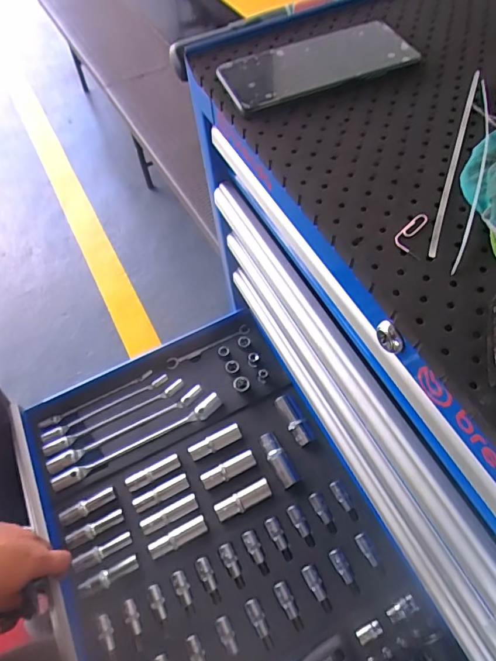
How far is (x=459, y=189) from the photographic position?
0.957 feet

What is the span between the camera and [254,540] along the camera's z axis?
0.552 meters

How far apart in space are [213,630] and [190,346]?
387mm

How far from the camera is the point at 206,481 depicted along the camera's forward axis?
594 mm

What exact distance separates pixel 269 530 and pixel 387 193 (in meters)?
0.444

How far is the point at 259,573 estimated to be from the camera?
53.5 cm

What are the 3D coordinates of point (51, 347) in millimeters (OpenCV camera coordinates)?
(-687, 58, 1500)

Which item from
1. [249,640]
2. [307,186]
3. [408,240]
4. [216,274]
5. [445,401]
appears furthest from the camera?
[216,274]

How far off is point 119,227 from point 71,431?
3.978ft

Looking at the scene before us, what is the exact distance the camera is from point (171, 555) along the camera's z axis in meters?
0.551

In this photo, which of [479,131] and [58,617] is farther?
[58,617]

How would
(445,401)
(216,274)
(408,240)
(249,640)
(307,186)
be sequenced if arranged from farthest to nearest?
(216,274) → (249,640) → (307,186) → (408,240) → (445,401)

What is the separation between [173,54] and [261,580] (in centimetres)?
63.7

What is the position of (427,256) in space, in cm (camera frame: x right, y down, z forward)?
(11.0, -4.5, 26.4)

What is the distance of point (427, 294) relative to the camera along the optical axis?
25.3cm

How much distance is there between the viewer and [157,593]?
530 mm

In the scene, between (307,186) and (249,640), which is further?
(249,640)

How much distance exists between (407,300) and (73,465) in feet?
1.802

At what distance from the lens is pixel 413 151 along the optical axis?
0.315m

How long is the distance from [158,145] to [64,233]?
62.5 cm

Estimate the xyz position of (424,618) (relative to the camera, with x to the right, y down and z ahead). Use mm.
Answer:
(201, 328, 491)

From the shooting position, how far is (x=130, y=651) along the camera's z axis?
50.2 cm
